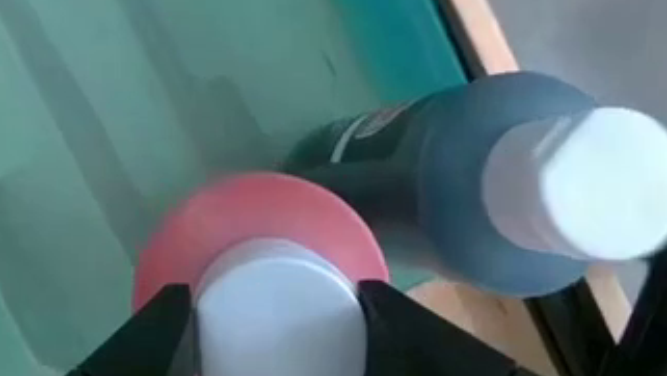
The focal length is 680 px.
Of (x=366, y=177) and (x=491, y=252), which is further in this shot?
(x=366, y=177)

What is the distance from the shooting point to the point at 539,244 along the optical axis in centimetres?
13.5

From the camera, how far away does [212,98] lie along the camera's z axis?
269 millimetres

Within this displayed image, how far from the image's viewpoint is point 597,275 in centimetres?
30.3

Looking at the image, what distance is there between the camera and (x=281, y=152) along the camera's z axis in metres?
0.277

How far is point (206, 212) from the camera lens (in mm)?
126

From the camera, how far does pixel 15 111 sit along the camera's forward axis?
247 mm

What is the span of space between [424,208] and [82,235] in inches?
6.24

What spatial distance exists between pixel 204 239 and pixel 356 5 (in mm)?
184

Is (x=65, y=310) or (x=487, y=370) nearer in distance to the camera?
(x=487, y=370)

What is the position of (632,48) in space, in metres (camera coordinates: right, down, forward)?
(0.533, -0.253, 1.330)

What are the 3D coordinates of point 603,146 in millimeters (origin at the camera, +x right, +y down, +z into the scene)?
(45, -7, 125)

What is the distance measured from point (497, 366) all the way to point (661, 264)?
0.251 metres

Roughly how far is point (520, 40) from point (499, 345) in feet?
3.420

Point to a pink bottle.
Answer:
(256, 242)

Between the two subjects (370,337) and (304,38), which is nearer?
(370,337)

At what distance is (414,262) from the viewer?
169 mm

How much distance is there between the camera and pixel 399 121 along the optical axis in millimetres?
170
